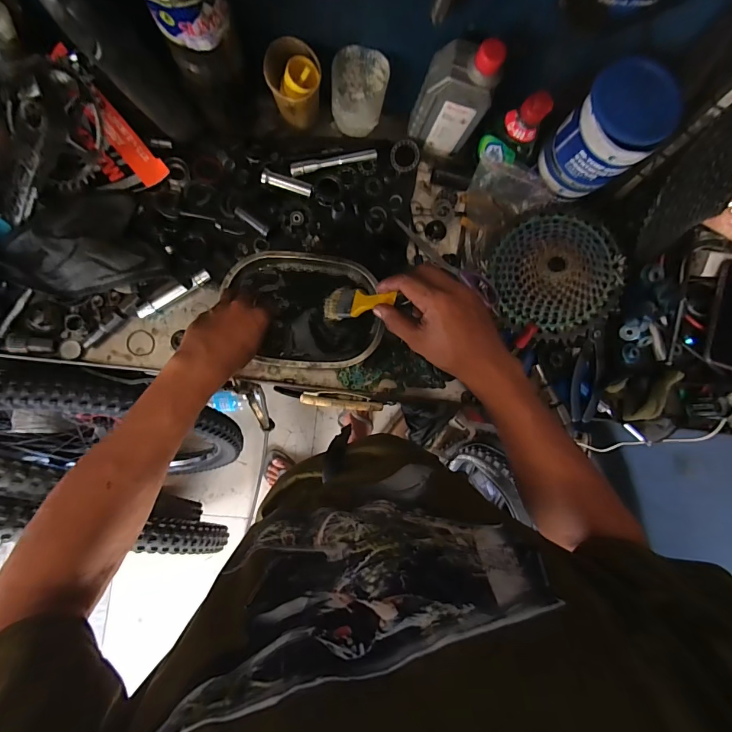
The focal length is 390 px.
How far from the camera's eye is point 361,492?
42.5 centimetres

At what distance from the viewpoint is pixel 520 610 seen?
21.7 cm

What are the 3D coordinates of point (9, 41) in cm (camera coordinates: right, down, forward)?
(-42.3, -38.5, 46.6)

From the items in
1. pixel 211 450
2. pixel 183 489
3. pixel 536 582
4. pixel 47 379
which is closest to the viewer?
pixel 536 582

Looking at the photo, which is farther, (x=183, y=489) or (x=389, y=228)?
(x=183, y=489)

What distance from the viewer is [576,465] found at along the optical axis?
386 millimetres

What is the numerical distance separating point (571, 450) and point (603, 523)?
7.1 cm

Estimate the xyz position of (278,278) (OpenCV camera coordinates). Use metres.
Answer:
(-0.124, -0.124, 0.554)

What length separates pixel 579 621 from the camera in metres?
0.211

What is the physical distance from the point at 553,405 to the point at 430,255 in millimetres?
283

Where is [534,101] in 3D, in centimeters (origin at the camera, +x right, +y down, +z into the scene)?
(19.7, -30.8, 45.7)

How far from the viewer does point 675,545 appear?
0.896m

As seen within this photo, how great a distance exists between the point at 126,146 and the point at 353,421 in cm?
102.5

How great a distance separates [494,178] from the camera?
56.6 centimetres

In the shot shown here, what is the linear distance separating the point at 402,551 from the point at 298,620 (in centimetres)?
8.5

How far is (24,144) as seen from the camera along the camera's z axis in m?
0.454

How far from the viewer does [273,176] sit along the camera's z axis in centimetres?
53.8

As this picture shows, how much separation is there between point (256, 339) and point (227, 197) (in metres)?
0.241

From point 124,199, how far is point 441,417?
80.9cm

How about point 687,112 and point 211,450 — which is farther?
point 211,450

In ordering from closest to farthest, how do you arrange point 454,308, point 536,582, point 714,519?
1. point 536,582
2. point 454,308
3. point 714,519

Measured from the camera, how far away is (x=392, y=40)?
1.551 ft

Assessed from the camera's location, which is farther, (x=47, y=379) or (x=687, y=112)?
(x=47, y=379)
